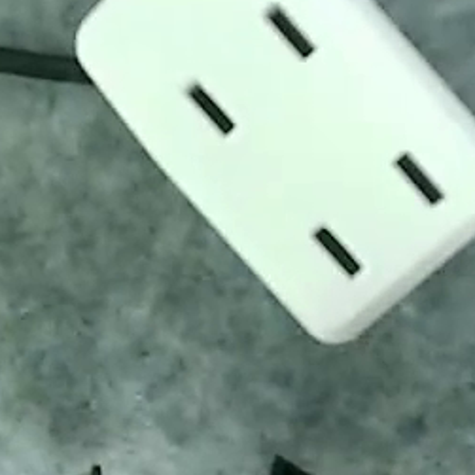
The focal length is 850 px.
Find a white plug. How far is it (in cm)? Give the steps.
Position in the image: (263, 80)
Edges: (173, 181), (375, 4)
Size in the image = √((375 - 173)² + (181 - 4)²) = 269 px
Actual size ≈ 2.9 cm
Distance = focal length · actual size / size in the image = 850 · 2.9 / 269 = 9.2 cm
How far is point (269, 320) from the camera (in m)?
0.124
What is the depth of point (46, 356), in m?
0.129
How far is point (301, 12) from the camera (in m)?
0.093
